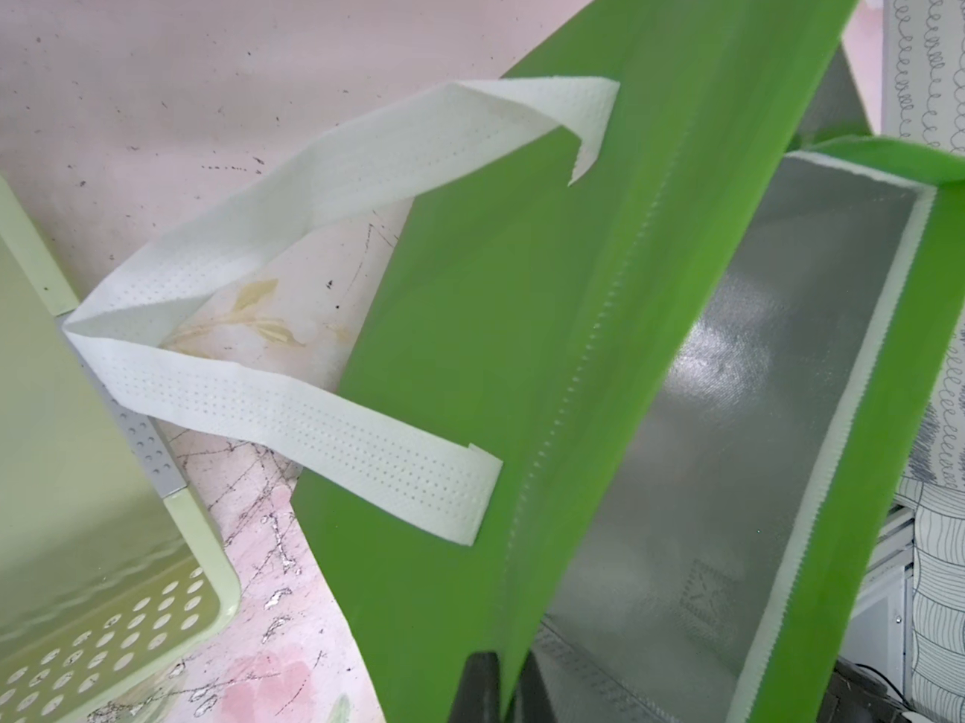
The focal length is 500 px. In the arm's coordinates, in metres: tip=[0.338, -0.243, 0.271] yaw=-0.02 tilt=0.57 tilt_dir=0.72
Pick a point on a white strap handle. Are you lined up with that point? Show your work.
White strap handle: at (152, 302)
Where the gripper would land: (450, 614)
Gap right in the image ≈ -0.065 m
Gap up in the image ≈ 0.072 m
Image right, in the arm's axes = (cos(yaw), sin(yaw)) = (cos(-0.02), sin(-0.02)) = (1.000, -0.020)
Image up, in the arm's axes = (-sin(yaw), cos(yaw)) = (0.020, 1.000)
Move = gap right · image right + gap up · image up = -0.065 · (1.000, -0.020) + 0.072 · (0.020, 1.000) = (-0.064, 0.073) m
Target = tip + move = (0.338, -0.243) + (-0.064, 0.073) = (0.274, -0.170) m
Distance to move = √((-0.064)² + 0.073²) = 0.097 m
Lined up (within 0.02 m)? 0.097 ≥ 0.02, so no
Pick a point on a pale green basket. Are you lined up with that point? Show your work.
Pale green basket: at (13, 571)
Where the gripper would land: (450, 614)
Gap right in the image ≈ -0.162 m
Gap up in the image ≈ -0.050 m (measured parallel to the ground, though from here the point appears above the landing spot)
Image right, in the arm's axes = (cos(yaw), sin(yaw)) = (cos(-0.02), sin(-0.02)) = (1.000, -0.020)
Image up, in the arm's axes = (-sin(yaw), cos(yaw)) = (0.020, 1.000)
Move = gap right · image right + gap up · image up = -0.162 · (1.000, -0.020) + (-0.050) · (0.020, 1.000) = (-0.163, -0.047) m
Target = tip + move = (0.338, -0.243) + (-0.163, -0.047) = (0.175, -0.290) m
Distance to move = √((-0.163)² + (-0.047)²) = 0.170 m
Lined up (within 0.02 m)? 0.170 ≥ 0.02, so no
